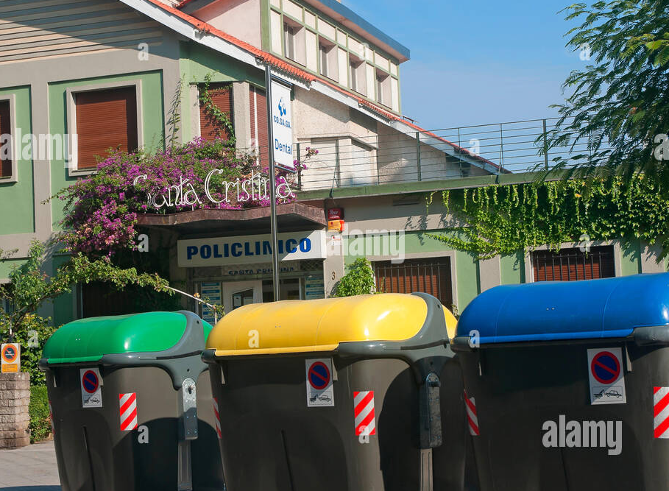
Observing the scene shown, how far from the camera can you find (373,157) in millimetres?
22184

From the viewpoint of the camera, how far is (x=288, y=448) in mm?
7889

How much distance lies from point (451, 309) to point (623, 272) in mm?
3243

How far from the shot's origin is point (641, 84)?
12.2 meters

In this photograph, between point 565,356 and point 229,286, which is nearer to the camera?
point 565,356

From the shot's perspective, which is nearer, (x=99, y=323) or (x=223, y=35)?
(x=99, y=323)

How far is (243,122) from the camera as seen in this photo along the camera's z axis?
20.8 metres

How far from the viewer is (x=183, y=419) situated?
9.58 m

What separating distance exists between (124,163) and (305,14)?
10023 millimetres

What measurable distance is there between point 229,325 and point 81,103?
47.0ft

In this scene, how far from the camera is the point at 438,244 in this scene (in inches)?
759

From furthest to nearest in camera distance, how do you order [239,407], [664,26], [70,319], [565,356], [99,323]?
[70,319] → [664,26] → [99,323] → [239,407] → [565,356]

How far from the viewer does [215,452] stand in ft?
32.6

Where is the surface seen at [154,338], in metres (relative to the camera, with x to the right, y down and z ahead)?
(-1.69, 0.87, 9.59)

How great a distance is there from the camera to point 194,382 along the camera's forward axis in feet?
31.9

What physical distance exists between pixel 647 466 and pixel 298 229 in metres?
13.9

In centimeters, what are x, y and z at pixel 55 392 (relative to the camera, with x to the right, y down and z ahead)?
(-267, 141, 974)

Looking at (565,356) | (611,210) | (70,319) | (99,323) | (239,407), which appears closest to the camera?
(565,356)

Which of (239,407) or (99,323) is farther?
(99,323)

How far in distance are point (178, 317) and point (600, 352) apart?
4677mm

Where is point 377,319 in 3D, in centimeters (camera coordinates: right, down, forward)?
(33, 57, 774)

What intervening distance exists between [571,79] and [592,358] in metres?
7.03

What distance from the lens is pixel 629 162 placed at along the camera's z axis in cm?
1223
